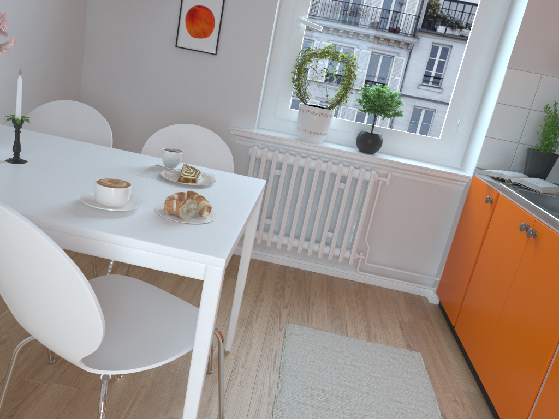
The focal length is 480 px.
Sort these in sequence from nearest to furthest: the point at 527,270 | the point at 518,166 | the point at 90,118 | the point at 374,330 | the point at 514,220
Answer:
the point at 527,270 < the point at 514,220 < the point at 90,118 < the point at 374,330 < the point at 518,166

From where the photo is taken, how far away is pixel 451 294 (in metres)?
2.68

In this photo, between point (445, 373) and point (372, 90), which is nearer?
point (445, 373)

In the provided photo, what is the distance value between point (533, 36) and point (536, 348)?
65.4 inches

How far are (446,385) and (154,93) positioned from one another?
87.5 inches

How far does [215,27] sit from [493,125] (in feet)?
5.41

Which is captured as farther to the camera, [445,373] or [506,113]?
[506,113]

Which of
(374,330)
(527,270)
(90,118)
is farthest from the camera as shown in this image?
(374,330)

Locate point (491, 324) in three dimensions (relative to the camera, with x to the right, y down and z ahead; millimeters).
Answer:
(993, 530, 2120)

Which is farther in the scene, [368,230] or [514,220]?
[368,230]

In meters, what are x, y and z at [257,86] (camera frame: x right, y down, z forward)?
(-0.04, -0.69, 2.84)

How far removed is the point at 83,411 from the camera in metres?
1.61

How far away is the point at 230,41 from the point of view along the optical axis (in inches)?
110

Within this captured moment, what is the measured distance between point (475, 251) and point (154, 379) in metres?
1.68

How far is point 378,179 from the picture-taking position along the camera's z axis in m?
2.83

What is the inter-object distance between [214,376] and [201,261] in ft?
3.18

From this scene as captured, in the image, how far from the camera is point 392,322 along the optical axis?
263 centimetres

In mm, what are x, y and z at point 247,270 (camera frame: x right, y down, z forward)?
(-73, 270, 1970)

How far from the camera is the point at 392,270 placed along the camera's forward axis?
2.97m

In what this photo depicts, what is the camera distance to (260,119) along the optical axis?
10.1 ft

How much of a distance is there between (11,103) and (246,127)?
4.10 feet

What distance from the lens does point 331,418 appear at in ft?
5.90

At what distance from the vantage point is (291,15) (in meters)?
2.88
